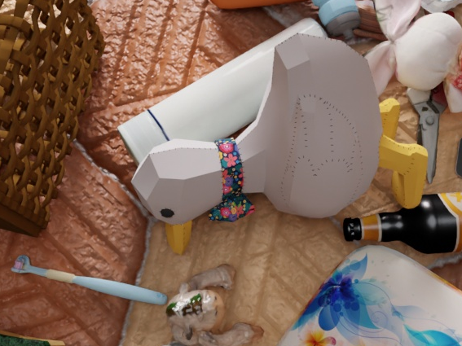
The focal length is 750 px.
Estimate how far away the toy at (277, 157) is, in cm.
69.5
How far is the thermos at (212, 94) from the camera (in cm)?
76.0
